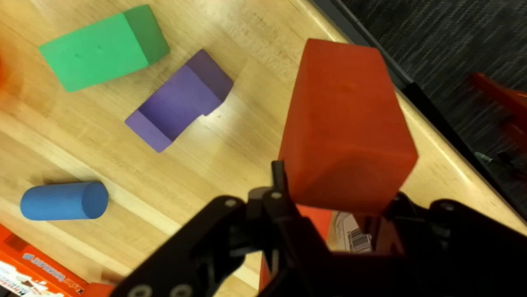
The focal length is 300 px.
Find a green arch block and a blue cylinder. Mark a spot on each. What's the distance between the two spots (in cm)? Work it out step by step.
Green arch block: pixel (96, 53), depth ≈ 20.6 cm
Blue cylinder: pixel (61, 201), depth ≈ 29.5 cm
Difference across the image ≈ 14.3 cm
Depth difference = 29.5 − 20.6 = 8.9 cm
Straight-line distance = √(difference across the image² + depth difference²) = √(14.3² + 8.9²) = 16.8 cm
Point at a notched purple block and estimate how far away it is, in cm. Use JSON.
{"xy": [181, 99], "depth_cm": 22.0}
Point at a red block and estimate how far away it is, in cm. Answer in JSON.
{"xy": [350, 107], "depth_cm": 10.9}
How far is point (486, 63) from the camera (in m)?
1.174
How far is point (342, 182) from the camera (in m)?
0.108
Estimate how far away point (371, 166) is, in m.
0.101
